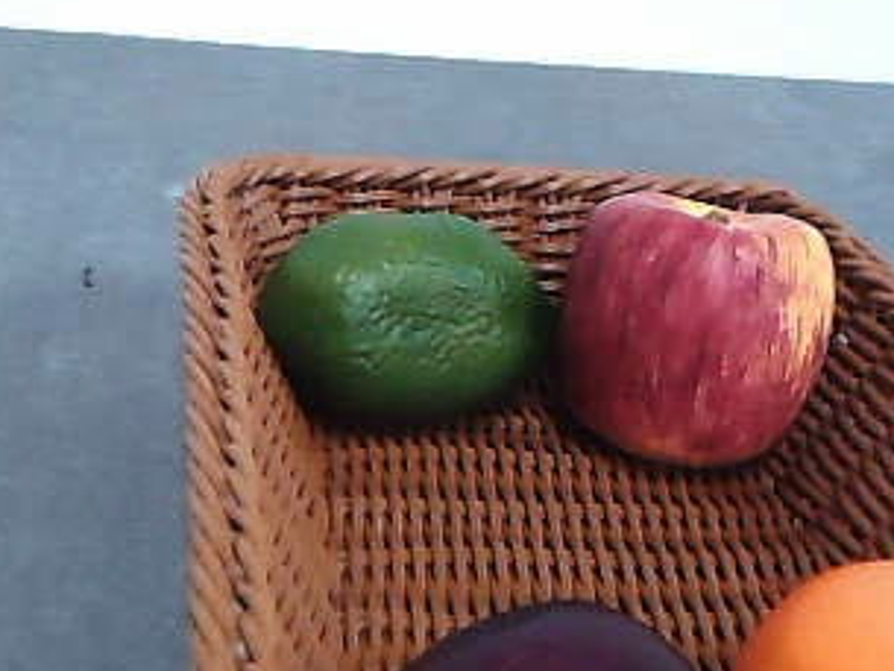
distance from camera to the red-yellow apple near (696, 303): 33.1 cm
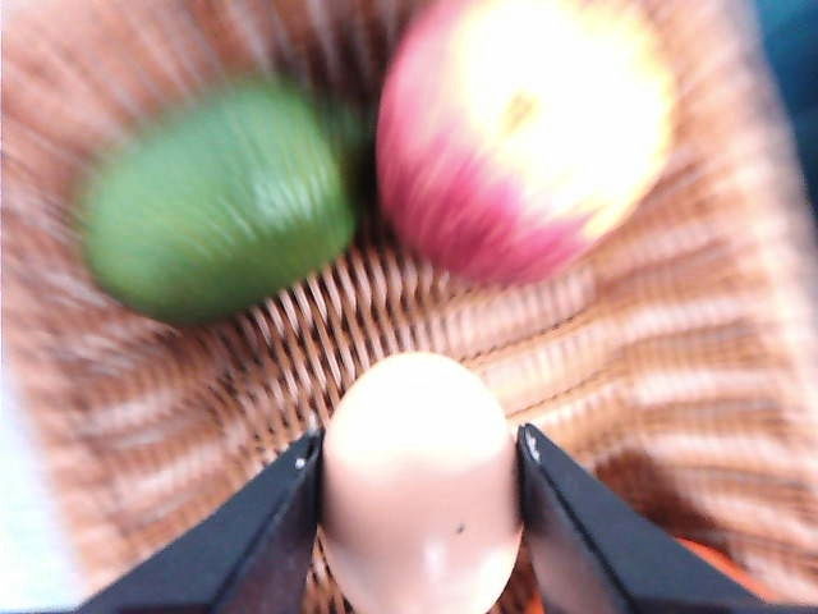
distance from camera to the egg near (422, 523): 10.3 cm
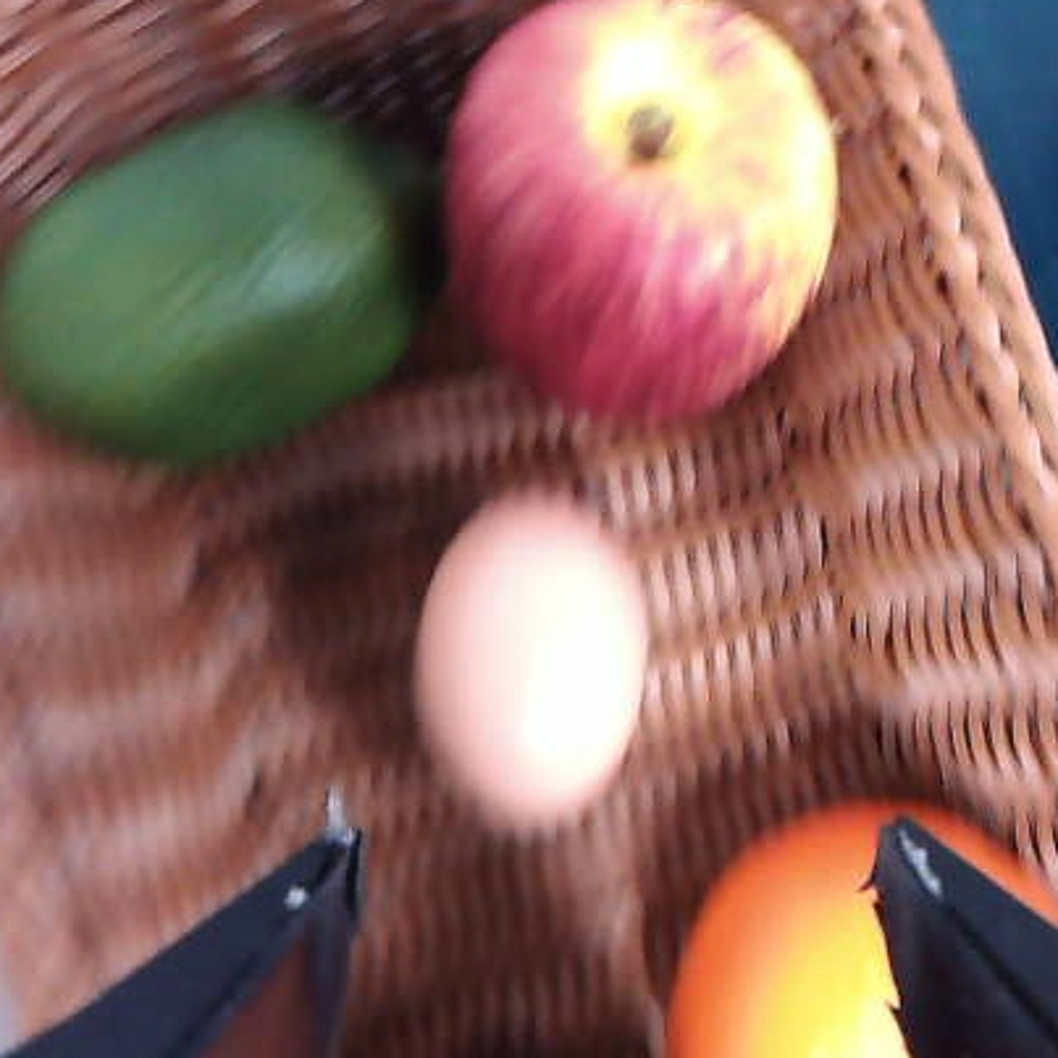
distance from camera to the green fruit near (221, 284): 20.0 cm
